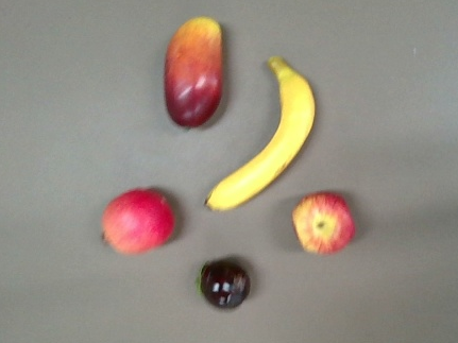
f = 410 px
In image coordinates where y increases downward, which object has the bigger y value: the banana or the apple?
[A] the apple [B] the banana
[A]
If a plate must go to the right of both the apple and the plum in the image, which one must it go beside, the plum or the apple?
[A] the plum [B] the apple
[B]
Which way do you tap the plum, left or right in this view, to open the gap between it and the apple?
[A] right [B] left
[B]
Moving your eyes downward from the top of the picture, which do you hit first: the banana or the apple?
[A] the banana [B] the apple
[A]
